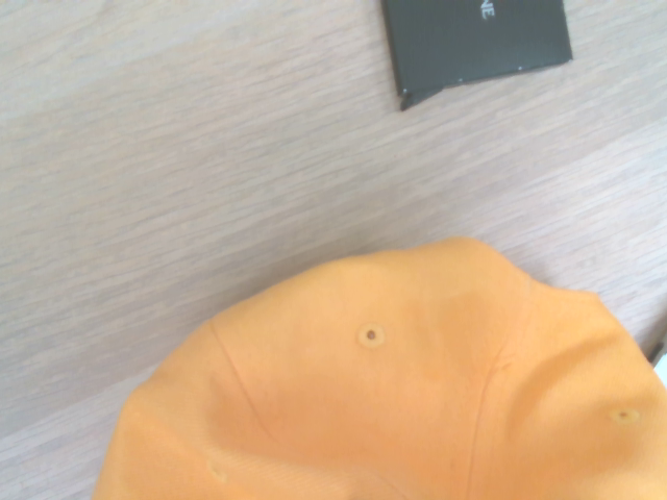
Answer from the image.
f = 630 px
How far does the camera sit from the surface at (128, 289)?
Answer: Looks like 224 mm.
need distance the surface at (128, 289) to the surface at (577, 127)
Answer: About 169 mm, straight-line.
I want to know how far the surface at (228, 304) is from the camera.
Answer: Somewhere near 227 mm.
